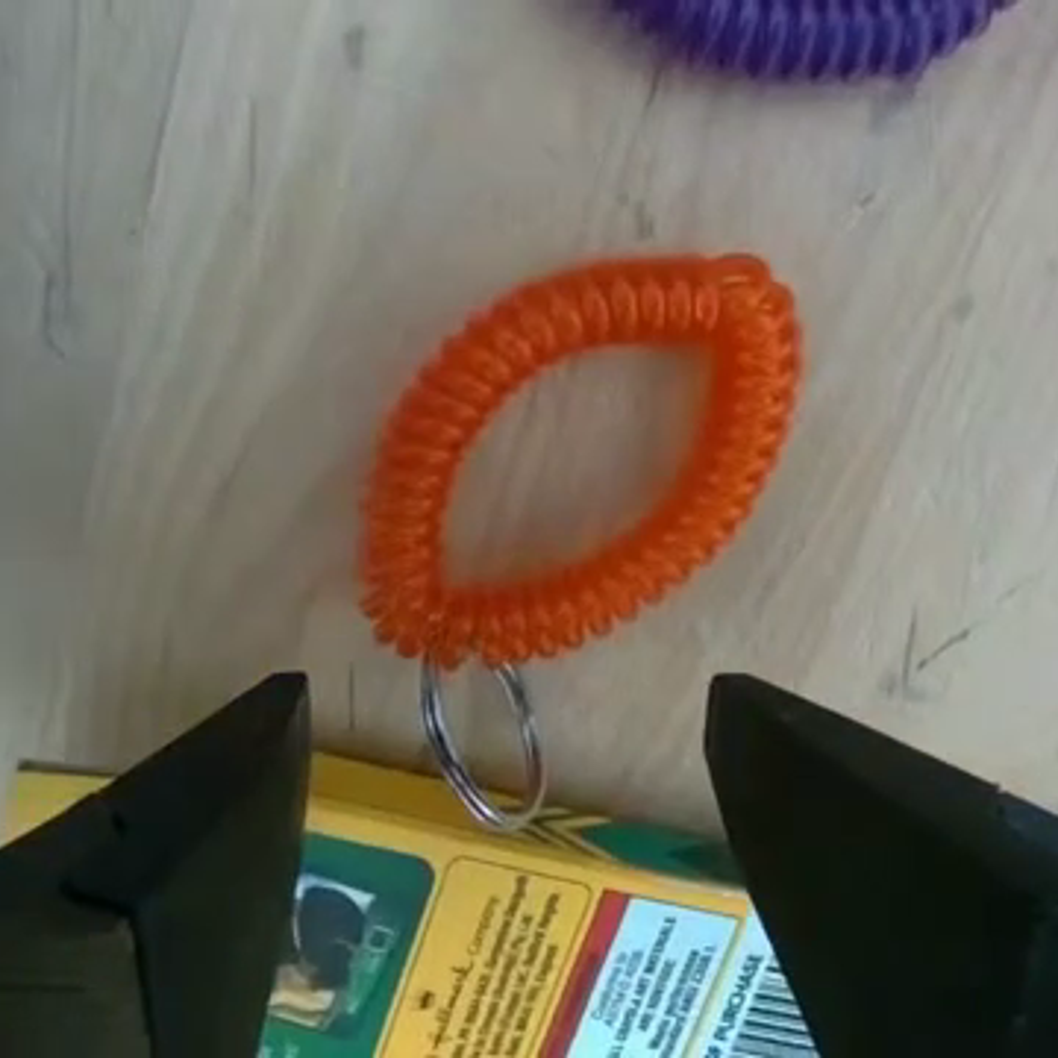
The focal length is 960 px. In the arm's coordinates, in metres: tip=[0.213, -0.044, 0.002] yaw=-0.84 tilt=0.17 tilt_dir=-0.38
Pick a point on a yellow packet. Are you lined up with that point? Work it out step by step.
Yellow packet: at (477, 900)
Spot straight below the gripper: (497, 674)
Gap right in the picture: about -0.003 m
Gap up in the picture: about -0.028 m
Picture right, in the arm's axes = (cos(yaw), sin(yaw)) = (cos(-0.84), sin(-0.84)) = (0.667, -0.745)
Picture up, in the arm's axes = (-sin(yaw), cos(yaw)) = (0.745, 0.667)
Move = gap right * picture right + gap up * picture up = -0.003 * (0.667, -0.745) + (-0.028) * (0.745, 0.667) = (-0.023, -0.016) m
Goal = tip + move = (0.213, -0.044) + (-0.023, -0.016) = (0.190, -0.060) m
Distance to move = sqrt((-0.023)^2 + (-0.016)^2) = 0.028 m
Lined up (within 0.02 m)? 0.028 >= 0.02, so no
